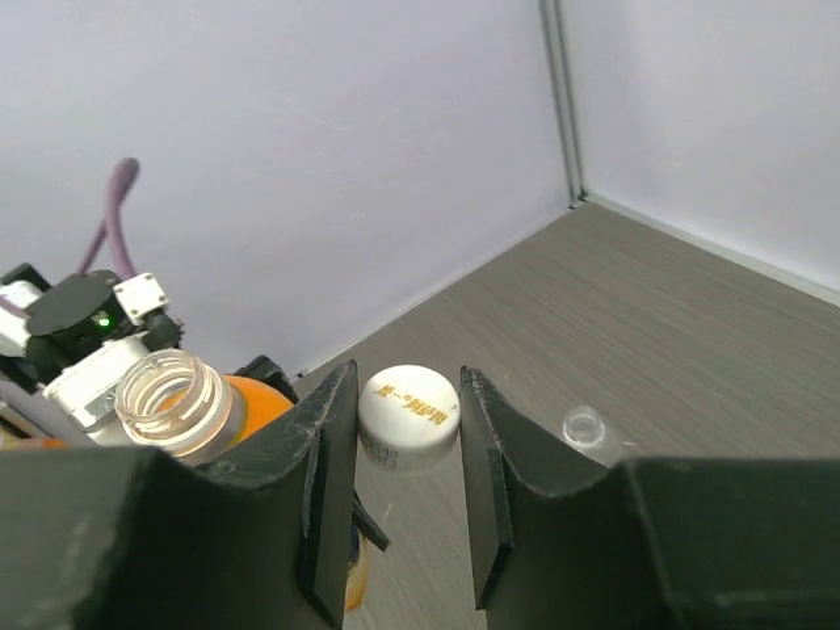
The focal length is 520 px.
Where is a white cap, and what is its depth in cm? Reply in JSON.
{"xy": [410, 407], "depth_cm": 13.8}
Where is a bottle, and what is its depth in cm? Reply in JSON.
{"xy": [176, 406], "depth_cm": 15.1}
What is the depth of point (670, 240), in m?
0.820
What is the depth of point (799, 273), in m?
0.693
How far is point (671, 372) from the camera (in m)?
0.640
